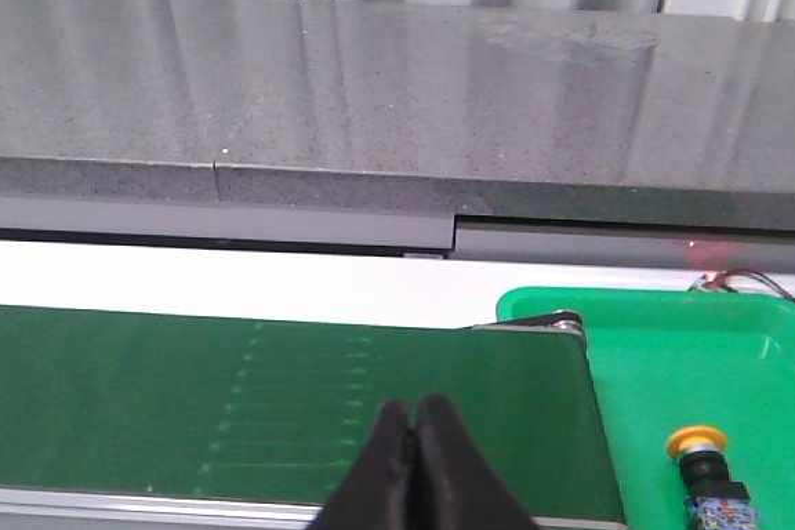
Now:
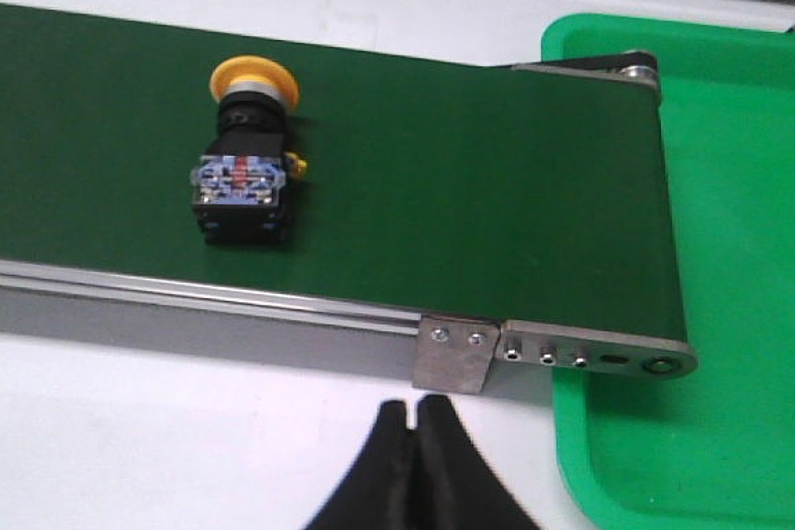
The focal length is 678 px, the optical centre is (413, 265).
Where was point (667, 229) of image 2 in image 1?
[599, 438]
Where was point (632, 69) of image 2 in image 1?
[562, 323]
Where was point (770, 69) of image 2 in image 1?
[677, 318]
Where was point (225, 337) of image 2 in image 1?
out of view
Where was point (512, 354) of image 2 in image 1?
out of view
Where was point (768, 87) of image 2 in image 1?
[679, 332]
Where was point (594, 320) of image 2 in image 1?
[548, 511]
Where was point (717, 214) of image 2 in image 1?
[653, 433]
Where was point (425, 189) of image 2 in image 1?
hidden
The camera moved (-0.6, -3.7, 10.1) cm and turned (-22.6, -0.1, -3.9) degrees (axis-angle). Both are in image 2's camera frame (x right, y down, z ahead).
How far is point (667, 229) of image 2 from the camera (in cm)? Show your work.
In image 1: (599, 438)
Lens distortion: small
Without the rotation = (599, 438) rotated by (22.6, 0.1, 3.9) degrees = (593, 179)
Disparity in x = 593 - 667 = -74 px
Pixels from centre = 593 - 413 = 180 px
Depth = (focal length · move right - pixels from centre · move ahead) / disparity = (678 · (-0.6) - 180 · 10.1) / (-74) = (-406.8 - 1818) / (-74) = -2224.8 / (-74) = 30.1 cm
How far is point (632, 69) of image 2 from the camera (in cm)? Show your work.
In image 1: (562, 323)
Lens distortion: small
Without the rotation = (562, 323) rotated by (22.6, 0.1, 3.9) degrees = (575, 60)
Disparity in x = 575 - 632 = -57 px
Pixels from centre = 575 - 413 = 162 px
Depth = (focal length · move right - pixels from centre · move ahead) / disparity = (678 · (-0.6) - 162 · 10.1) / (-57) = (-406.8 - 1636.2) / (-57) = -2043 / (-57) = 35.8 cm
